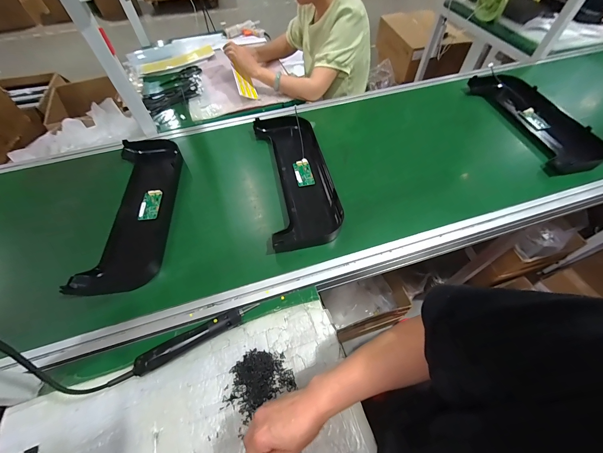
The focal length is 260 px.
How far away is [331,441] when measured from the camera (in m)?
0.424

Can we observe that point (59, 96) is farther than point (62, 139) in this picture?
Yes

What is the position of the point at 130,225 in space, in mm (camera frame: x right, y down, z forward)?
(-442, -2, 668)

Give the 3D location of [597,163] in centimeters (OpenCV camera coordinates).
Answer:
(85.5, -18.3, 74.5)

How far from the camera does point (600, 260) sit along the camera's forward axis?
3.798 feet

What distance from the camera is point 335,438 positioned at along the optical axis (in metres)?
0.426

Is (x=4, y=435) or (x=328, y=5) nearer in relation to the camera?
(x=4, y=435)

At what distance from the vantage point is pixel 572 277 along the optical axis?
3.582 feet

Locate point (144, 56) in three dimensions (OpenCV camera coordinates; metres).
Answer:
(-0.745, -0.807, 1.222)

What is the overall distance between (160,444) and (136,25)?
1.662 meters

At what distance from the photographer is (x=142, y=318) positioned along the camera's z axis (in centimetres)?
53.5

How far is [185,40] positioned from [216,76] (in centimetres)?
38.0

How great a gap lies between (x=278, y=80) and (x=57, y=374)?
3.304 ft

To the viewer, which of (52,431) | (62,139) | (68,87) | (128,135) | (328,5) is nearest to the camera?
(52,431)

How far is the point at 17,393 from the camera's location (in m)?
0.440

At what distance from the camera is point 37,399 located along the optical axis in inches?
18.15

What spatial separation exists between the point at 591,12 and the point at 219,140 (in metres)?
1.890

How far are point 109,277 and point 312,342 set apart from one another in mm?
478

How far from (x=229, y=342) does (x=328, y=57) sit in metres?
0.935

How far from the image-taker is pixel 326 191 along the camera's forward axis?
0.731 metres

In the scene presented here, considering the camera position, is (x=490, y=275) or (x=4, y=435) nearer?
(x=4, y=435)

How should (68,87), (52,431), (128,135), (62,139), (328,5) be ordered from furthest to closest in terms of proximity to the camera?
(68,87)
(62,139)
(128,135)
(328,5)
(52,431)

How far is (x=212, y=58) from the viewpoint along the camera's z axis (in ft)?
3.883
